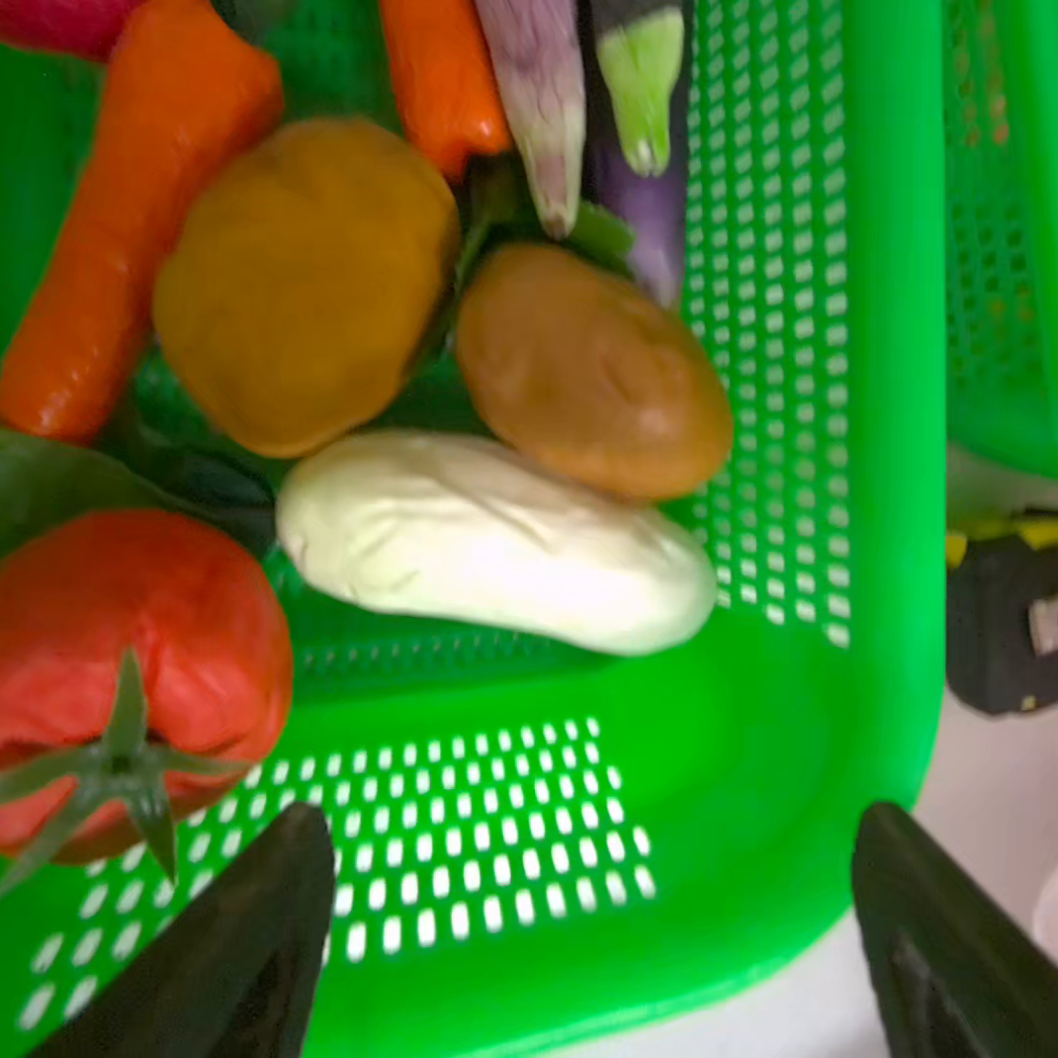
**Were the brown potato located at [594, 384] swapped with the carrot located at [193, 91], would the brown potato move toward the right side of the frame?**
no

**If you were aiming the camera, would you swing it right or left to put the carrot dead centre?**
left

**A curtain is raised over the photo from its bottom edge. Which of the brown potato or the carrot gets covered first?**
the brown potato

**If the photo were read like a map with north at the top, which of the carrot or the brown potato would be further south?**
the brown potato

